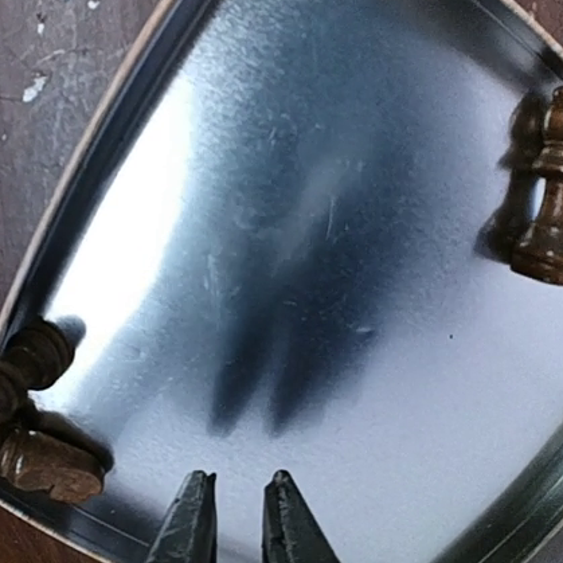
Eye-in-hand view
Prompt: Figure out the three-component gripper-frame offset to the metal tray at pixel column 286, row 180. I need it in mm. Return JSON. Count right and down and forward as positive.
Response: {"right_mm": 9, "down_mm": -62, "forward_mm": 27}

